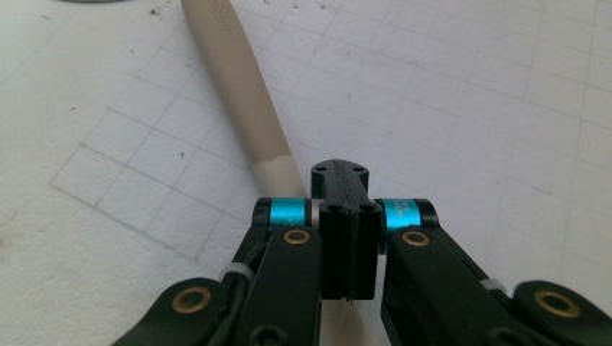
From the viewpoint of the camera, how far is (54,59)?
153 millimetres

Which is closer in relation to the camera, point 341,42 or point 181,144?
point 181,144

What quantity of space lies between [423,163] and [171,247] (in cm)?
10.4

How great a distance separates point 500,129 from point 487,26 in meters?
0.059

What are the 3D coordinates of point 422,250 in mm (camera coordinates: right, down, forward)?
(23, 15, 63)

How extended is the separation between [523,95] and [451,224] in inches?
2.82

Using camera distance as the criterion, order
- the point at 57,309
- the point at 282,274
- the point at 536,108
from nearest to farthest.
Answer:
the point at 282,274 < the point at 57,309 < the point at 536,108

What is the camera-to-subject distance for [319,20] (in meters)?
0.159

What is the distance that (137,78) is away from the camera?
147 millimetres

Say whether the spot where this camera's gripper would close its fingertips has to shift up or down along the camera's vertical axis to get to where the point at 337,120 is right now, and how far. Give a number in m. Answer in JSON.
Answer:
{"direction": "up", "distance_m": 0.030}

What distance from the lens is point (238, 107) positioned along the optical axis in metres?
0.131

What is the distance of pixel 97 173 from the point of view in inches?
5.07

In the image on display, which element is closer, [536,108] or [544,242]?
[544,242]

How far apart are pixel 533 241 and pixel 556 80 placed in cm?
7.9

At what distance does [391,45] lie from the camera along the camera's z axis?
0.497ft

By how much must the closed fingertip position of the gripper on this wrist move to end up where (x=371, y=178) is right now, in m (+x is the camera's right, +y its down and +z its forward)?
(0.017, -0.005, 0.012)

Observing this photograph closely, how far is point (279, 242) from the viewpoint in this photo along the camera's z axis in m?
0.064

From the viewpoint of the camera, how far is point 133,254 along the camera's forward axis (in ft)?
0.380

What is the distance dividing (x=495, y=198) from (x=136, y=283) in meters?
0.138

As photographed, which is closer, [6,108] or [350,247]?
[350,247]

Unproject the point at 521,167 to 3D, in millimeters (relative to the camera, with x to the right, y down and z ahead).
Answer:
(87, -2, 126)

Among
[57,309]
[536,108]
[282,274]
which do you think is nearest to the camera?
[282,274]

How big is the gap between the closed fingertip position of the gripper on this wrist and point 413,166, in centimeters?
3.8

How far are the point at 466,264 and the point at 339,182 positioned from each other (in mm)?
36

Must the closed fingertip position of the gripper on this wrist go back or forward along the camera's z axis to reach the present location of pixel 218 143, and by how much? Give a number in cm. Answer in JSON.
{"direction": "forward", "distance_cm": 1.9}

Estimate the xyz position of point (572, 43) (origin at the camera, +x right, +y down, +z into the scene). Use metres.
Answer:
(0.128, -0.062, 0.150)

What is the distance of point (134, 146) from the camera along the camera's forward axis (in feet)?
0.437
